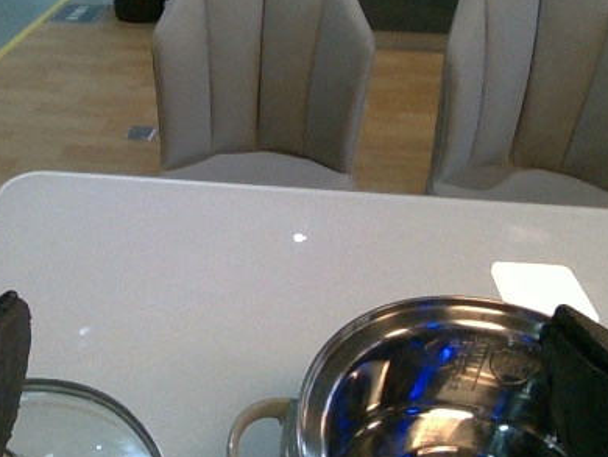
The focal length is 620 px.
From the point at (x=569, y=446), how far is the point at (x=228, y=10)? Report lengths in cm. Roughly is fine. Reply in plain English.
Straight-line distance, the point at (x=569, y=446) to the point at (x=228, y=10): 138 centimetres.
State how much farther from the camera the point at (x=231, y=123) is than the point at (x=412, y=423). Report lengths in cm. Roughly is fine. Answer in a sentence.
The point at (x=231, y=123) sits deeper in the scene than the point at (x=412, y=423), by 107 centimetres.
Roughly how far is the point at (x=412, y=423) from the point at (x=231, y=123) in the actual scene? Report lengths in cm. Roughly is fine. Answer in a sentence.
The distance of the point at (x=412, y=423) from the point at (x=231, y=123) is about 117 centimetres.
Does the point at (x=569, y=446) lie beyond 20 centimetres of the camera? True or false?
false
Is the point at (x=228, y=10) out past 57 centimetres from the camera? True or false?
true
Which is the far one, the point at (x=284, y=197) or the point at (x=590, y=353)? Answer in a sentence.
Comparing how far the point at (x=284, y=197) and the point at (x=590, y=353) are from the camera, the farther is the point at (x=284, y=197).
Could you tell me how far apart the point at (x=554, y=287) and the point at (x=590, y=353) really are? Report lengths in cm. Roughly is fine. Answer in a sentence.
The 3D distance between the point at (x=554, y=287) and the point at (x=590, y=353) comes to 66 centimetres.
